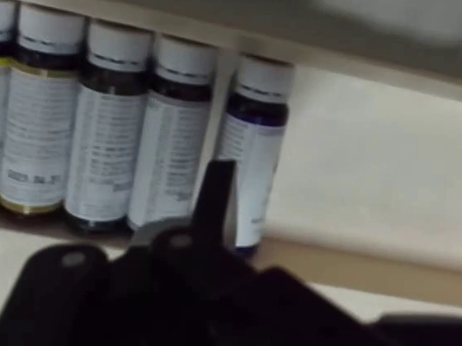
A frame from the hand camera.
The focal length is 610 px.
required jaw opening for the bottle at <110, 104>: 23 mm
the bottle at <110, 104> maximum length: 80 mm
